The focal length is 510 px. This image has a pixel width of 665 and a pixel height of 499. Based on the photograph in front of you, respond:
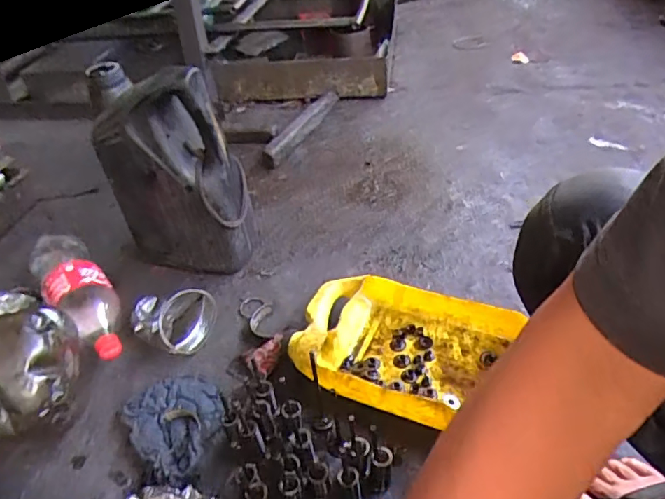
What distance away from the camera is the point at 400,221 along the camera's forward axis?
0.93 metres

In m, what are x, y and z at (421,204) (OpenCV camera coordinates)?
(0.171, -0.087, 0.974)

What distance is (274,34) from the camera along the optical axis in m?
1.38

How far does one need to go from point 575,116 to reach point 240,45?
932 millimetres

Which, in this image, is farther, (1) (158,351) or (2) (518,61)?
(2) (518,61)

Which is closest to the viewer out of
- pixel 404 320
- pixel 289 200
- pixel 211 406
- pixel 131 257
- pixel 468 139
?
pixel 211 406

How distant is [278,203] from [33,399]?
1.785 ft

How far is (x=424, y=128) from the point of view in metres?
1.18

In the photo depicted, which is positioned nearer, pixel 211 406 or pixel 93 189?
pixel 211 406

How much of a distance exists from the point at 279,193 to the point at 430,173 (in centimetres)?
30.9

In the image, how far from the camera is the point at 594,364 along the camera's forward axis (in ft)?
0.84

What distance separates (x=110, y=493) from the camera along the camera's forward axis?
0.60 metres

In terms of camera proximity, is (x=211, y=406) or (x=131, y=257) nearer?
(x=211, y=406)

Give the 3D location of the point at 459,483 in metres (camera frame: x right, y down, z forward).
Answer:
(0.068, 0.126, 0.273)

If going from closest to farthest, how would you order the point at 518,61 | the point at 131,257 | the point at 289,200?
the point at 131,257 → the point at 289,200 → the point at 518,61

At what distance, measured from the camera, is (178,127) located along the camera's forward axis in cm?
73.2

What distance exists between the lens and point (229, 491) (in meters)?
0.58

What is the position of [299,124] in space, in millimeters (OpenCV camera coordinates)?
(-75, -287, 1167)

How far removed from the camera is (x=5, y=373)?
0.57 metres

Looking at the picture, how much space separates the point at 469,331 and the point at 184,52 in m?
0.98

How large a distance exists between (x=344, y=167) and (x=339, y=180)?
5.9 centimetres

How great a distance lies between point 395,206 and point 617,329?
2.404ft

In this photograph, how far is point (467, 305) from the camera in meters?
0.70
